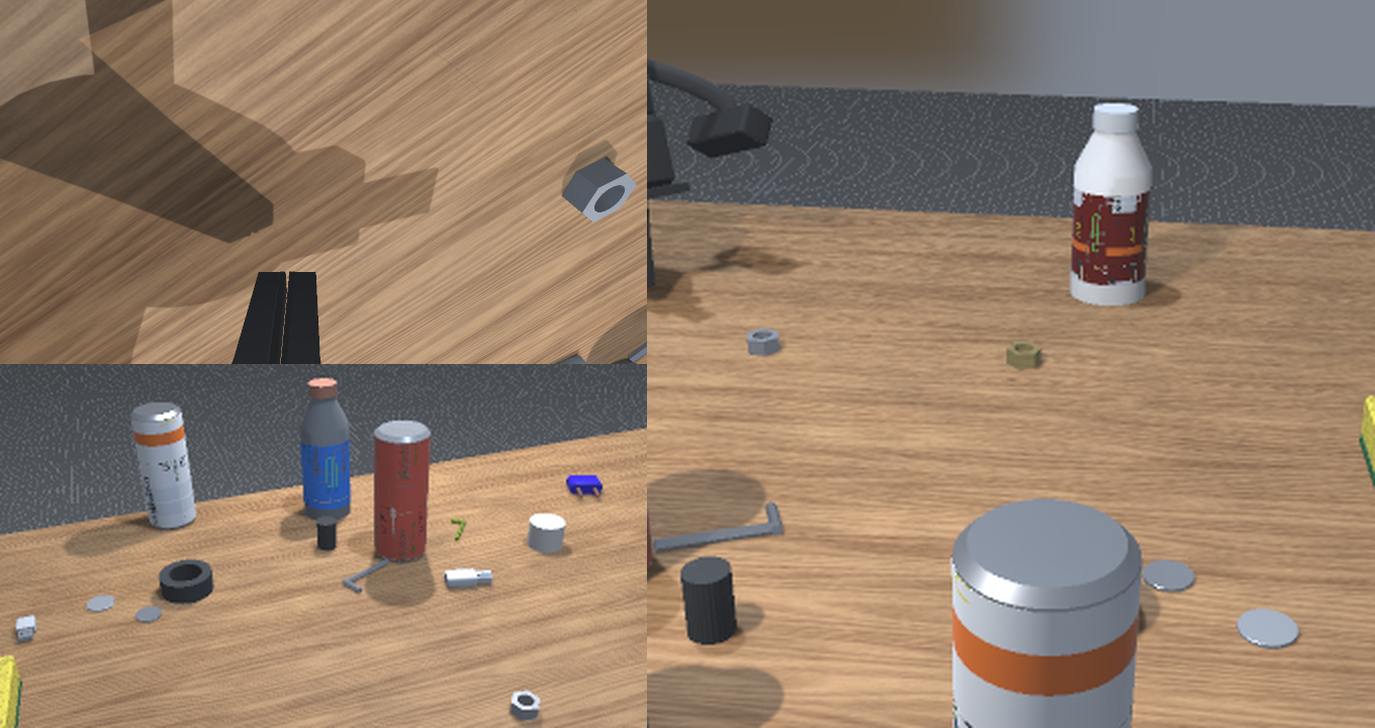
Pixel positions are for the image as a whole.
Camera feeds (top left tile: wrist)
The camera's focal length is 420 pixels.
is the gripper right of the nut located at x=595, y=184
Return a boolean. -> false
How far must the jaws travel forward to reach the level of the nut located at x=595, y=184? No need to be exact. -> About 0.04 meters along the axis.
